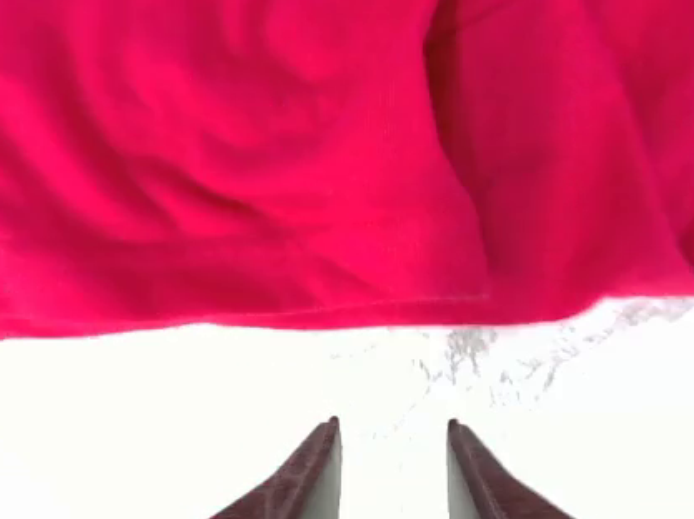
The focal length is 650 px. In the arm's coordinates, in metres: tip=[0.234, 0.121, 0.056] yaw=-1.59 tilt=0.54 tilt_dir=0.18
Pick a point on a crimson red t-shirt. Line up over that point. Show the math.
Crimson red t-shirt: at (127, 137)
Going straight down, the gripper lands at: (412, 363)
Error right in the picture ≈ -0.071 m
Error up in the picture ≈ 0.066 m
Picture right, in the arm's axes = (cos(yaw), sin(yaw)) = (cos(-1.59), sin(-1.59)) = (-0.019, -1.000)
Picture up, in the arm's axes = (-sin(yaw), cos(yaw)) = (1.000, -0.019)
Move = error right * picture right + error up * picture up = -0.071 * (-0.019, -1.000) + 0.066 * (1.000, -0.019) = (0.067, 0.070) m
New position = tip + move = (0.234, 0.121) + (0.067, 0.070) = (0.301, 0.191) m
Length of the move = sqrt(0.067^2 + 0.070^2) = 0.097 m
Lined up to begin with (within 0.02 m)? 0.097 >= 0.02, so no
